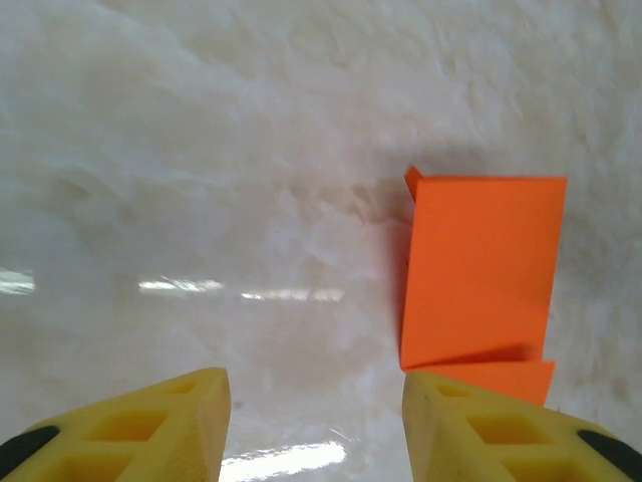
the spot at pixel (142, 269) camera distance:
16 cm
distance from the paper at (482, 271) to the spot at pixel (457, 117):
10 cm
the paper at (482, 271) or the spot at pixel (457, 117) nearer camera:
The paper at (482, 271)
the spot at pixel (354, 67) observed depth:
21 cm
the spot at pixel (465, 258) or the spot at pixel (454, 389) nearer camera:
The spot at pixel (454, 389)
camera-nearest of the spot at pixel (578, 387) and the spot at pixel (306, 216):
The spot at pixel (306, 216)
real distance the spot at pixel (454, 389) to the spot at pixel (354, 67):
18 cm
